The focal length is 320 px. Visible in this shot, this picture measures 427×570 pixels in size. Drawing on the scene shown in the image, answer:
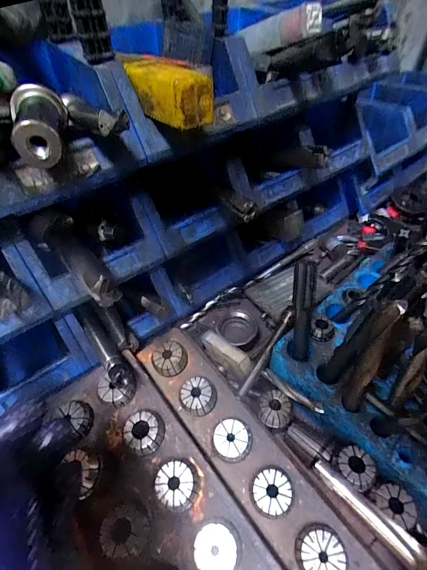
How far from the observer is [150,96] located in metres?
0.210

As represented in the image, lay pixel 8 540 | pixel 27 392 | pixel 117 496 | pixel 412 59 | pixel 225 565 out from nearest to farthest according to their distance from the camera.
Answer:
pixel 8 540 < pixel 225 565 < pixel 117 496 < pixel 27 392 < pixel 412 59

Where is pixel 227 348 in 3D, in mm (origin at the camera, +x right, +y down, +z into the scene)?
(14, 62, 312)

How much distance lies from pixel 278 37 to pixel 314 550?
407 millimetres

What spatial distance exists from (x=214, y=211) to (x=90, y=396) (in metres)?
0.206

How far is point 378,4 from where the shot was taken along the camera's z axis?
273mm

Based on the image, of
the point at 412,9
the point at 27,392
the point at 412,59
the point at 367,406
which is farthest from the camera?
the point at 412,59

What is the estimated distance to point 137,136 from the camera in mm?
224

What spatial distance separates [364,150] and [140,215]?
316mm

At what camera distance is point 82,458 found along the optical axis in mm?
222

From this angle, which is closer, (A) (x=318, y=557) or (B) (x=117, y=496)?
(A) (x=318, y=557)

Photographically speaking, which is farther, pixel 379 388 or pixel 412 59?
pixel 412 59

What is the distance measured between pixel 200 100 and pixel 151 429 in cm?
23.3

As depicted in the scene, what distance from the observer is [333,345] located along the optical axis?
0.980ft

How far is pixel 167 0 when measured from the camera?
0.285 metres

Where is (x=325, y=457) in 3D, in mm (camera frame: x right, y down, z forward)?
(92, 141, 260)

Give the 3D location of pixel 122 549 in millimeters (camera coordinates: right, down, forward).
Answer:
(-58, 168, 203)

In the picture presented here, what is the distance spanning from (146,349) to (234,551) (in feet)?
0.573

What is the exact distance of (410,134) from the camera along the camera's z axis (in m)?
0.468

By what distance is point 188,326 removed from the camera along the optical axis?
14.91 inches

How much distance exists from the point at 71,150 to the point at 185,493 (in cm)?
24.2

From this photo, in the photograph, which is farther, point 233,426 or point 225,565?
point 233,426

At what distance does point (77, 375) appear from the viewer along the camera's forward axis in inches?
12.79
